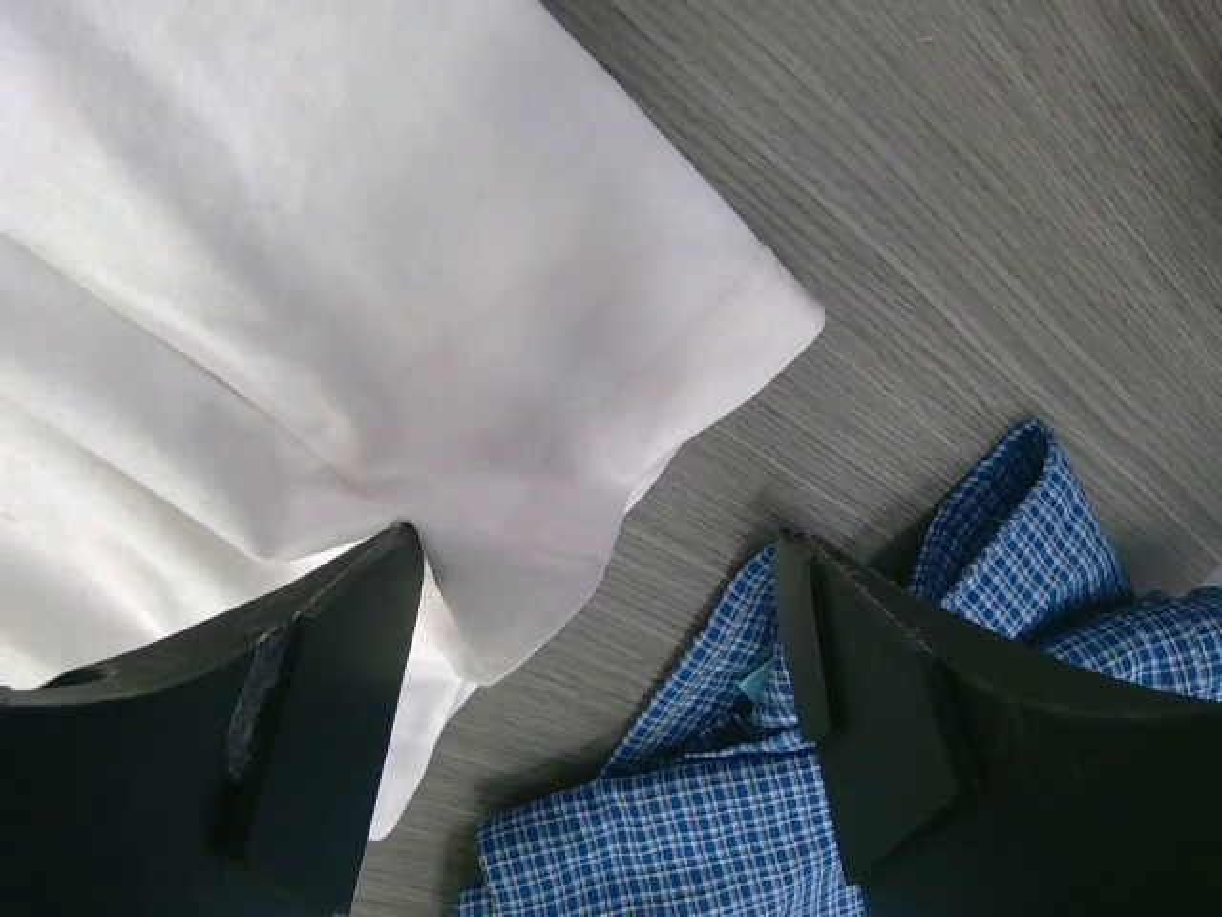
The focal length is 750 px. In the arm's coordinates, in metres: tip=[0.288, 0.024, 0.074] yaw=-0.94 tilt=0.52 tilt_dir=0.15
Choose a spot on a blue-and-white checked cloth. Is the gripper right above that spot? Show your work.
Blue-and-white checked cloth: pixel (701, 820)
Spot straight below the gripper: (559, 465)
Offset right in the image ≈ 0.043 m
Offset up in the image ≈ -0.126 m
Image right, in the arm's axes = (cos(yaw), sin(yaw)) = (cos(-0.94), sin(-0.94)) = (0.590, -0.808)
Image up, in the arm's axes = (-sin(yaw), cos(yaw)) = (0.808, 0.590)
Move = offset right * image right + offset up * image up = 0.043 * (0.590, -0.808) + (-0.126) * (0.808, 0.590) = (-0.076, -0.109) m
Target = tip + move = (0.288, 0.024) + (-0.076, -0.109) = (0.212, -0.085) m
Distance to move = sqrt((-0.076)^2 + (-0.109)^2) = 0.133 m
Lined up (within 0.02 m)? 0.133 >= 0.02, so no
